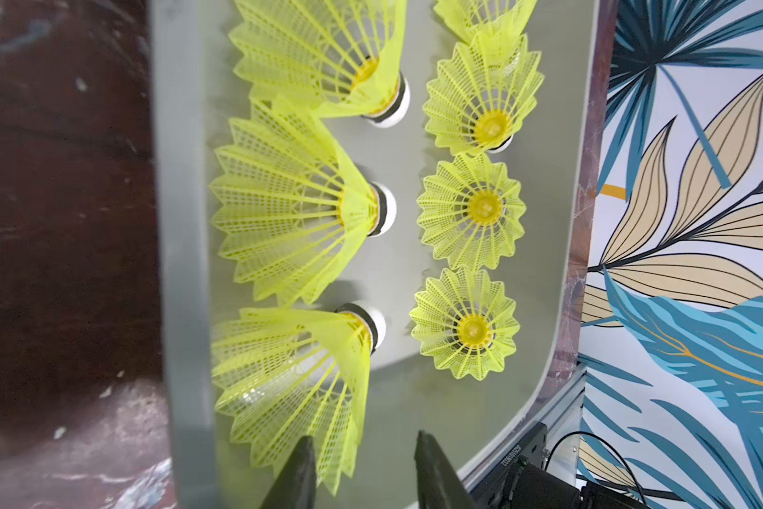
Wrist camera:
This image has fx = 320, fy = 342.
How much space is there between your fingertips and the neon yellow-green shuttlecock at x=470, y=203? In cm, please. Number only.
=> 16.8
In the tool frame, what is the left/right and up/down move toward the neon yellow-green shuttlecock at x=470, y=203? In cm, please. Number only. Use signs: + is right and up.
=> (7.1, 2.5)
